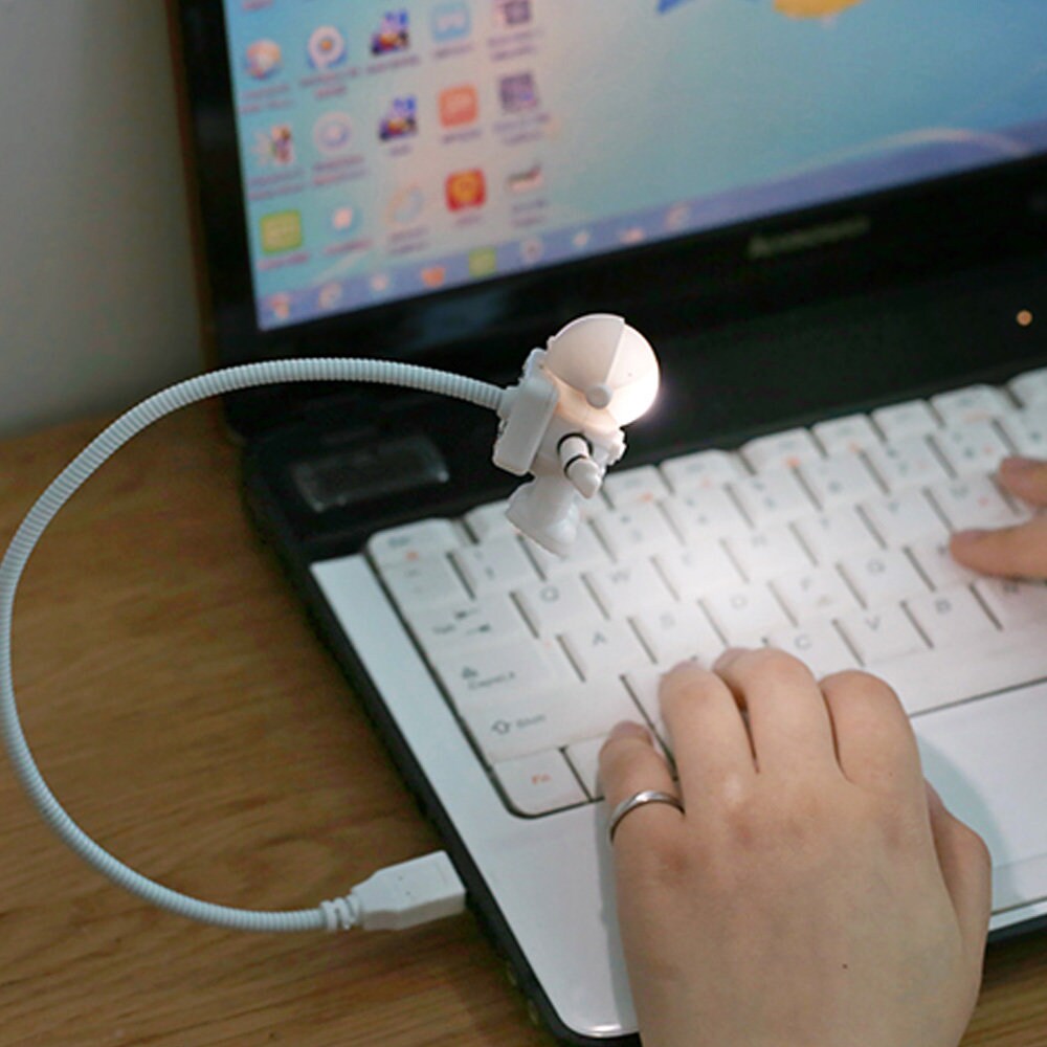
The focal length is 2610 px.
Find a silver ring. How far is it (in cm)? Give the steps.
Pixel: (640, 803)
Opposite edges: (607, 822), (671, 794)
Size in the image = √((671 − 607)² + (822 − 794)²) = 70 px
Actual size ≈ 1.8 cm
Distance = focal length × actual size ÷ size in the image = 2610 × 1.8 ÷ 70 = 67.1 cm
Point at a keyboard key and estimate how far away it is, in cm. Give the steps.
Pixel: (548, 717)
Opposite edges: (470, 734), (631, 700)
Size in the image = √((631 − 470)² + (734 − 700)²) = 165 px
Actual size ≈ 4.5 cm
Distance = focal length × actual size ÷ size in the image = 2610 × 4.5 ÷ 165 = 71.2 cm
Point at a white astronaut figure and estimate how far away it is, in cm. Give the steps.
Pixel: (572, 422)
Opposite edges: (526, 533), (616, 317)
Size in the image = √((616 − 526)² + (533 − 317)²) = 234 px
Actual size ≈ 5.2 cm
Distance = focal length × actual size ÷ size in the image = 2610 × 5.2 ÷ 234 = 58.0 cm
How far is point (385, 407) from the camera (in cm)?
81.5
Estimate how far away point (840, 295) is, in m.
0.87
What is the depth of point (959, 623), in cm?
75.6
